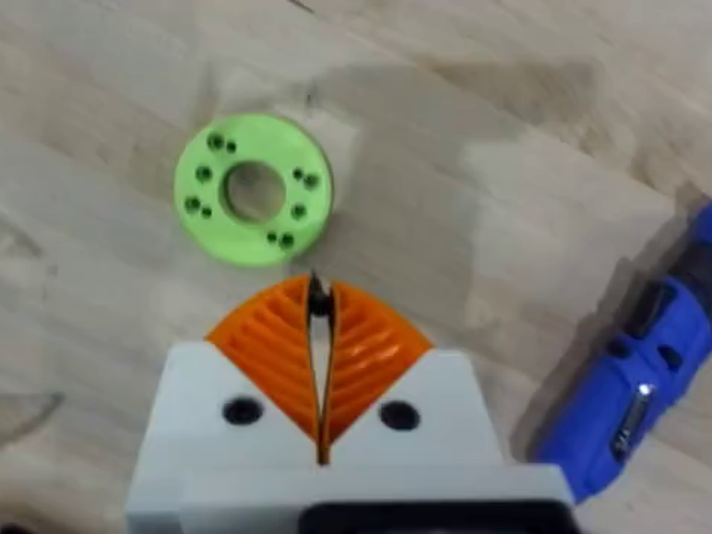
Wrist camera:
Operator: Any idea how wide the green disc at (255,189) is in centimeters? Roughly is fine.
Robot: 9 centimetres
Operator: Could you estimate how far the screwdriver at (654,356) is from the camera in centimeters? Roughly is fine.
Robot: 31 centimetres
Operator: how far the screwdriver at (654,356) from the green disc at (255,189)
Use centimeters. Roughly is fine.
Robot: 25 centimetres
